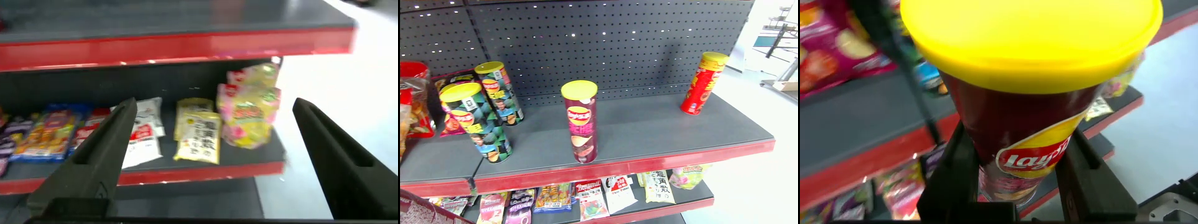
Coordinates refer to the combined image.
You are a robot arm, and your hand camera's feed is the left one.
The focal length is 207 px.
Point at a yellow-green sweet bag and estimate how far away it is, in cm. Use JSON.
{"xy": [249, 107], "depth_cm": 58.0}
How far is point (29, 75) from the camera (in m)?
0.69
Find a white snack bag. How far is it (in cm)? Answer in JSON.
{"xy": [146, 135], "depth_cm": 65.9}
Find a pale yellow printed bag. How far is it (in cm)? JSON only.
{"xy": [199, 130], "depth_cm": 68.6}
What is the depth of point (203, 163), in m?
0.63
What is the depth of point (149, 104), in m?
0.72
